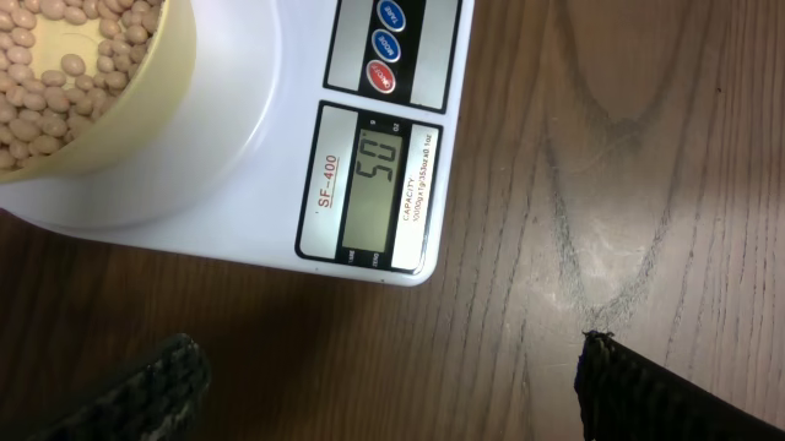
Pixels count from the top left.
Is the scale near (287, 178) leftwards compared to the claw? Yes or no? yes
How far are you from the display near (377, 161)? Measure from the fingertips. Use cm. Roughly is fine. 10
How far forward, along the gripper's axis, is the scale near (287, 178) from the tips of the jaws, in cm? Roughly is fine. 9
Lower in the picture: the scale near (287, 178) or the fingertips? the fingertips
